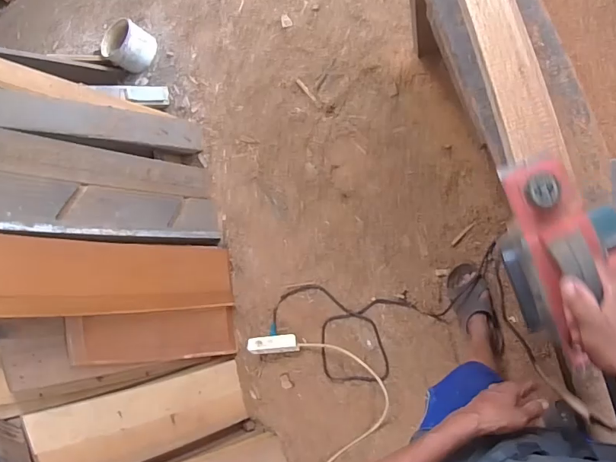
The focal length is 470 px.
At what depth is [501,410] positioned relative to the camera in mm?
542

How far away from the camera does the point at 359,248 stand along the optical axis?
4.739ft

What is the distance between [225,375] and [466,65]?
1193 mm

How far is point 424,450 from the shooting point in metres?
0.509

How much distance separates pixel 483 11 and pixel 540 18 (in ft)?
0.515

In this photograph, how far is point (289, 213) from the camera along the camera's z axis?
4.910 feet

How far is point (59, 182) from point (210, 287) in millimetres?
616

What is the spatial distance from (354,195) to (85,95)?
922 millimetres

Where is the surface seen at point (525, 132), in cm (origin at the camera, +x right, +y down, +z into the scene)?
(27.3, -12.4, 53.9)

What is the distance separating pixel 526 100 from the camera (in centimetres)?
53.9

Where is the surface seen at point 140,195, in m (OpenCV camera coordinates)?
(-0.509, -0.092, 1.349)

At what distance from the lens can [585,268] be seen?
38.6 cm

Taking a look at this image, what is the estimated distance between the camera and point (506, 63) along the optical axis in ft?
1.795

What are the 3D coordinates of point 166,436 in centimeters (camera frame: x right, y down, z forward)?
(-43.1, 57.7, 120.8)

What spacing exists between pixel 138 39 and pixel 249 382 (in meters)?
1.327

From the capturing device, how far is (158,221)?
4.489 ft

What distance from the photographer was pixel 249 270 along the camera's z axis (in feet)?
5.051

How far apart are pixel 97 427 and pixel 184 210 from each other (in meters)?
0.720
